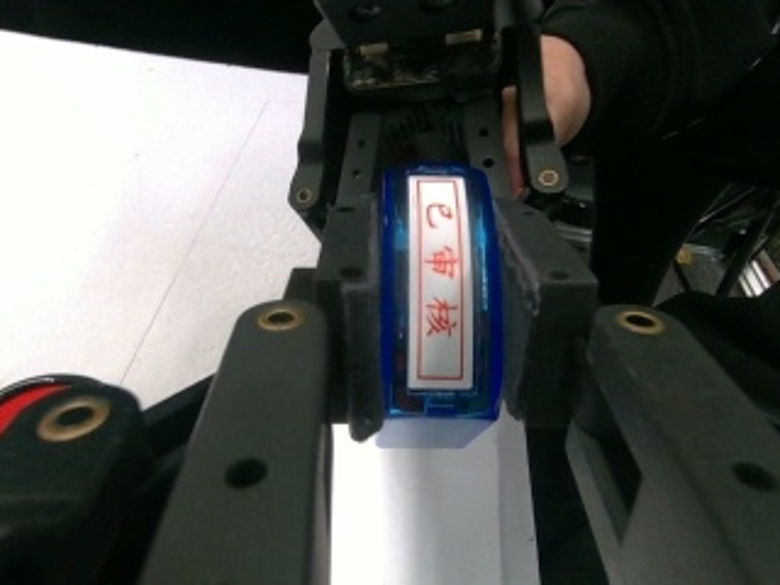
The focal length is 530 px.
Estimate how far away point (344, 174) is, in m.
0.164
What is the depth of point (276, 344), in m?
0.076
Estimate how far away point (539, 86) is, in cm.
15.2
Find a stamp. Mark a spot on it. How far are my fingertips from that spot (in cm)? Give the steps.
Where the fingertips would meet: pixel (418, 269), depth ≈ 10.8 cm
Stamp: pixel (439, 313), depth ≈ 12.1 cm
Ahead = object depth − fingertip depth = 12.1 − 10.8 = 1.3 cm
Right of the fingertips ≈ 0.6 cm
Down from the fingertips ≈ 0.9 cm
Distance = √(ahead² + right² + down²) = √(1.3² + 0.6² + 0.9²) = 1.7 cm
